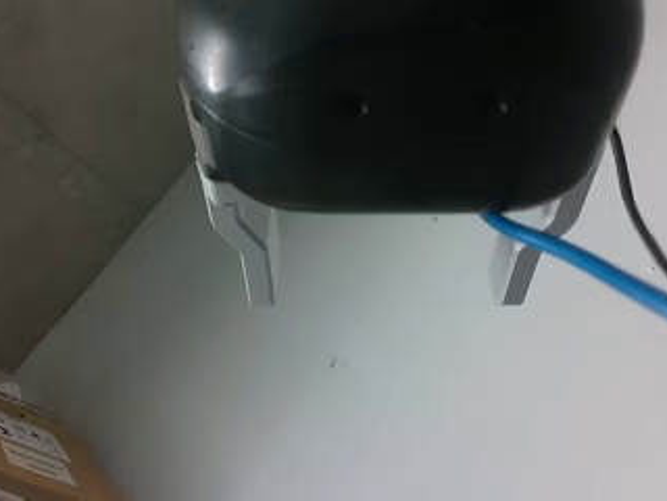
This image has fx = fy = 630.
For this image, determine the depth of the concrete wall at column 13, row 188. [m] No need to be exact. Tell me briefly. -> Looks like 1.9 meters.
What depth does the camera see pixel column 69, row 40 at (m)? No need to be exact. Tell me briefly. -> Approximately 1.9 meters.
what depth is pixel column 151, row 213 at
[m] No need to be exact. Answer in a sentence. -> It's 2.2 meters away.
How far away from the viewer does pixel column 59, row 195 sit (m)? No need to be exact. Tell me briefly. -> About 2.0 meters from the camera.
